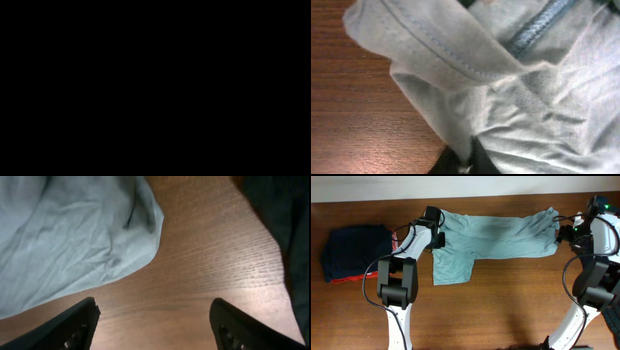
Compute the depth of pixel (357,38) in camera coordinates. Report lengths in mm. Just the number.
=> 87
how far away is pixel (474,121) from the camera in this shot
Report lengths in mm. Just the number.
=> 94
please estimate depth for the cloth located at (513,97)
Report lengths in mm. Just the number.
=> 92
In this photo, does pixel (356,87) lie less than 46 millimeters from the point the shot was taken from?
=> no
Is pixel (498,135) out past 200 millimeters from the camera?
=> no
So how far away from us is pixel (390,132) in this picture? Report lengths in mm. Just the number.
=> 100
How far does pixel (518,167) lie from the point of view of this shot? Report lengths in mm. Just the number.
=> 101
